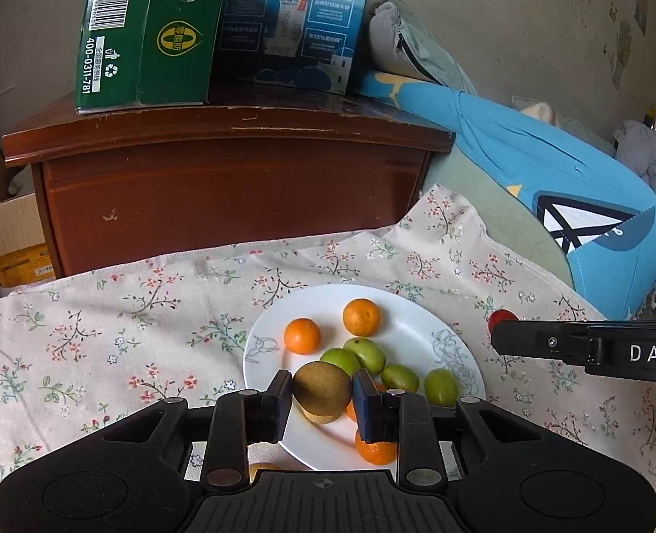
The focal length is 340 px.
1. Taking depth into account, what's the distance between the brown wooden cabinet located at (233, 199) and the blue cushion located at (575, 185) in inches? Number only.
13.8
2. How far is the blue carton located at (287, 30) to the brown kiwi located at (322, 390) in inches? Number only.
20.4
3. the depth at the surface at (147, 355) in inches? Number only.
9.4
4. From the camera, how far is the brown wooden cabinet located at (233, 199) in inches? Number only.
12.9
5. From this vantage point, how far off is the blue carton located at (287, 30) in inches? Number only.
17.2
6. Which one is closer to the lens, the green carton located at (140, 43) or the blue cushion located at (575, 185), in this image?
green carton
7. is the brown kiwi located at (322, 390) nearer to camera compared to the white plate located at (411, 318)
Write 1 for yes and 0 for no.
1
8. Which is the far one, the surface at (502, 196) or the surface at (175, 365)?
surface at (502, 196)
